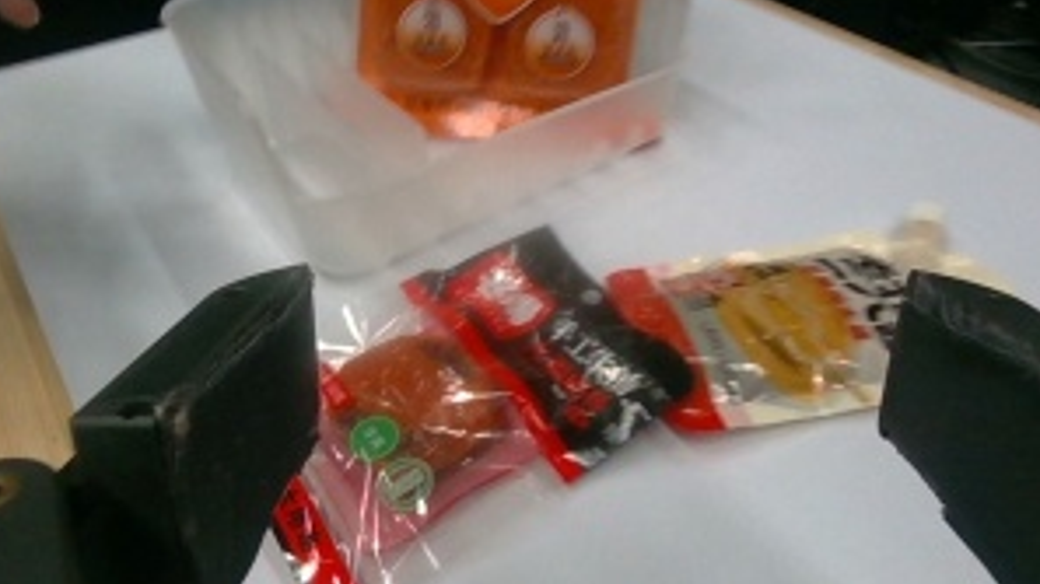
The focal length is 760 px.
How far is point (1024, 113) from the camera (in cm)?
46.1
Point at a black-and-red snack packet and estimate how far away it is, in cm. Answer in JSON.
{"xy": [600, 375], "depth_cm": 27.9}
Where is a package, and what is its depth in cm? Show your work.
Position in the image: (425, 438)
Edge pixels: (288, 559), (471, 357)
Size in pixels = sqrt((471 - 288)^2 + (559 - 357)^2) = 273 px
Real size ≈ 9.1 cm
Distance = focal length * real size / size in pixels = 760 * 9.1 / 273 = 25.3 cm
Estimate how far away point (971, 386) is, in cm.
7.8
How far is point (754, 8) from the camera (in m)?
0.560
